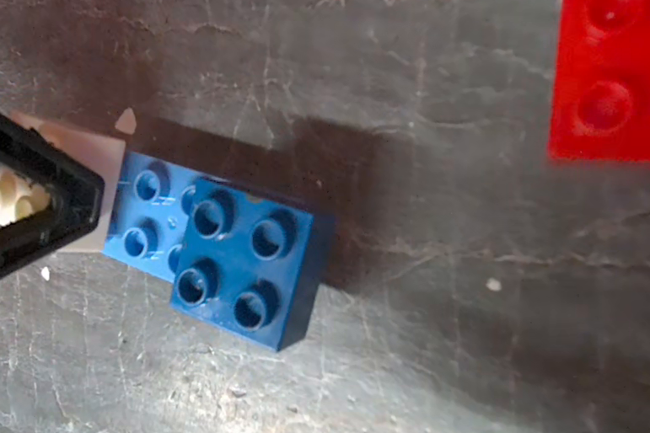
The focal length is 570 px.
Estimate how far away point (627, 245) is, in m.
0.134
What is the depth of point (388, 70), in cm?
15.7
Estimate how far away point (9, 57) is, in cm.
22.1
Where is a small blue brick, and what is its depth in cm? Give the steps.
Location: (244, 268)
Edges: (227, 329), (267, 199)
Span in pixels = sqrt((267 - 227)^2 + (329 - 199)^2) = 136 px
Physical span: about 3.0 cm
Depth = focal length * physical span / span in pixels = 570 * 3.0 / 136 = 12.6 cm
